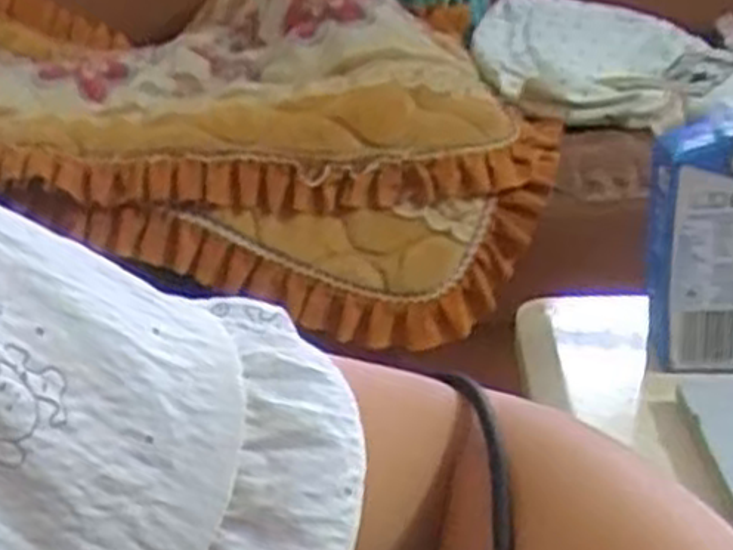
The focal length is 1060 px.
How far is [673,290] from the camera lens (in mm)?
463

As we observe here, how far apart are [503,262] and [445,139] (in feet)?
0.487

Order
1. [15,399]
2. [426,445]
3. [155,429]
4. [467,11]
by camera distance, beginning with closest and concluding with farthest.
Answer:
[15,399], [155,429], [426,445], [467,11]

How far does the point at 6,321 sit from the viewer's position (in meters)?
0.220

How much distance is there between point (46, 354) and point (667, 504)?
0.539ft

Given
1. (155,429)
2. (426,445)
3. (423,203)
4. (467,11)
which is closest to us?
(155,429)

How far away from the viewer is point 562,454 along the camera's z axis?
12.08 inches

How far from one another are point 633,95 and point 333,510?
1044 millimetres

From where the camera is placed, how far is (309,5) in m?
1.268

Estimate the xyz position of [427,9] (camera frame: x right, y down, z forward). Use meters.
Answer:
(0.089, -0.385, 1.564)

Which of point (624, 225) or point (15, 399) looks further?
point (624, 225)

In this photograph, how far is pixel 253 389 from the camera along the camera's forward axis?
0.269m

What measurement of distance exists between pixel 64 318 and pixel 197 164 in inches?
32.34

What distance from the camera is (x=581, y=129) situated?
1251 millimetres

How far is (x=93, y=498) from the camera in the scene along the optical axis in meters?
0.232

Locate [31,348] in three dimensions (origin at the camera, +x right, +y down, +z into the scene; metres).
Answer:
(-0.071, 0.015, 0.223)

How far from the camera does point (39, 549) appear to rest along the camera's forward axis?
228 mm

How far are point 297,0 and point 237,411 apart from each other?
1094 millimetres

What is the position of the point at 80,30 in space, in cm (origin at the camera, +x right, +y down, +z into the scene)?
(-40.3, -34.4, 150.6)

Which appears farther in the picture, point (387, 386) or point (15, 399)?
point (387, 386)

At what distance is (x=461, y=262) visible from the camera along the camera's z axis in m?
1.088

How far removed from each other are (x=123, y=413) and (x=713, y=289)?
30.0cm

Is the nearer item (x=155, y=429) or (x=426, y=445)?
(x=155, y=429)
